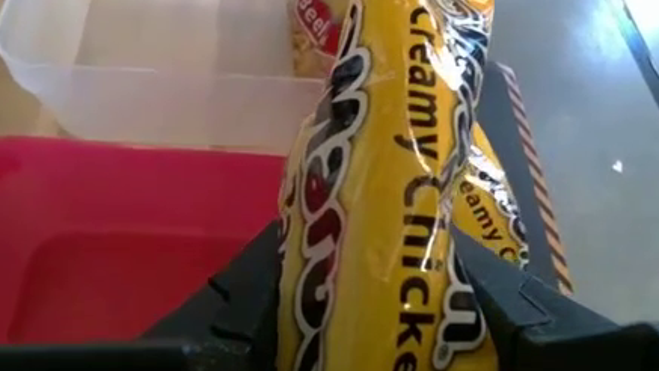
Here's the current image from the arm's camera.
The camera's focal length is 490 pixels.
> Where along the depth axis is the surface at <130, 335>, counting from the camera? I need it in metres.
Somewhere near 0.207 m.
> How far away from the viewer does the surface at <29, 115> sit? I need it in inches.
9.6 in or so.
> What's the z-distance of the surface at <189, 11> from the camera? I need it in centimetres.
It's roughly 29.6 cm from the lens.
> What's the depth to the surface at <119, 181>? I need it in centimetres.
The depth is 20.8 cm.
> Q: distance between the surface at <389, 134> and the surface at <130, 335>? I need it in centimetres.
approx 17.8 cm
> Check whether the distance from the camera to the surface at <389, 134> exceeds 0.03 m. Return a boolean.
true
